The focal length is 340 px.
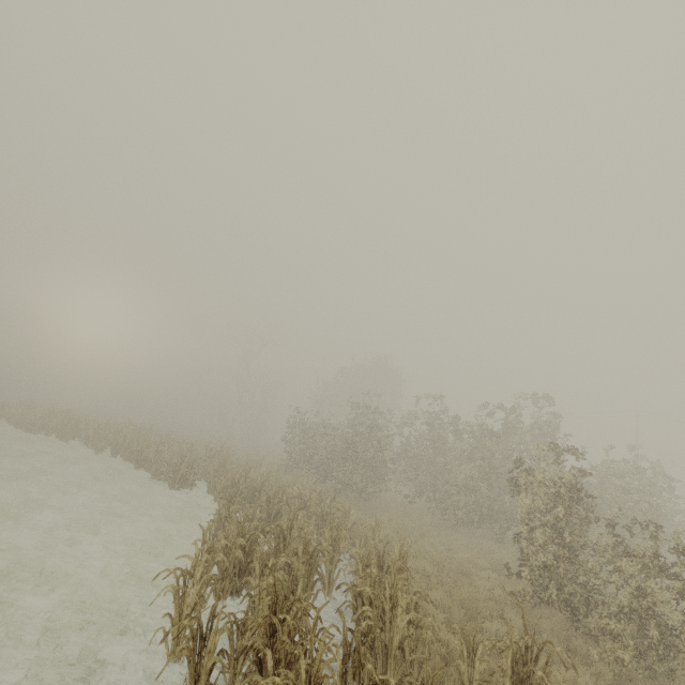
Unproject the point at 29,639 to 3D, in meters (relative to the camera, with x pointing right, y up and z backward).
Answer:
(-5.52, -5.24, -6.04)

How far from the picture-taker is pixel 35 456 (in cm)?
1980

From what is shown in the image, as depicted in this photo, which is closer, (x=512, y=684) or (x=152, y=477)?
(x=512, y=684)

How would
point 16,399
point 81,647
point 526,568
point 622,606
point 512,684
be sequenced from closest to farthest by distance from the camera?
point 512,684 → point 81,647 → point 622,606 → point 526,568 → point 16,399

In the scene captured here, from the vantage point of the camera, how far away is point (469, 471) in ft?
53.5

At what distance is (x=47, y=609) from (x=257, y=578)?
175 inches

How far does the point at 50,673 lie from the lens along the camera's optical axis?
5.38m

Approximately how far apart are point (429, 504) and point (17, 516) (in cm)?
1908

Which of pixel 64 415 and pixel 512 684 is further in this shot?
pixel 64 415

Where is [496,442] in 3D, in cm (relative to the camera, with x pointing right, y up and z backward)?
(736, -479, -1641)

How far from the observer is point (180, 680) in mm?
5488

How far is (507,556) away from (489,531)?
3.82 metres

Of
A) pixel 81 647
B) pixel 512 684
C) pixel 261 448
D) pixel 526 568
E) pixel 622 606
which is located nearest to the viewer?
pixel 512 684

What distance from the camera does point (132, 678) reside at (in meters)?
5.45

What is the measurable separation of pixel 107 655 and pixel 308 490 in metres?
9.60

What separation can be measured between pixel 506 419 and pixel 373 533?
10.7 metres

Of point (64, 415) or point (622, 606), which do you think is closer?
point (622, 606)

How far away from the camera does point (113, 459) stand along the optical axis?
68.7ft

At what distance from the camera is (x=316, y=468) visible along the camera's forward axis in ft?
70.0

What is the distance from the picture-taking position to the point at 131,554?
32.6 feet
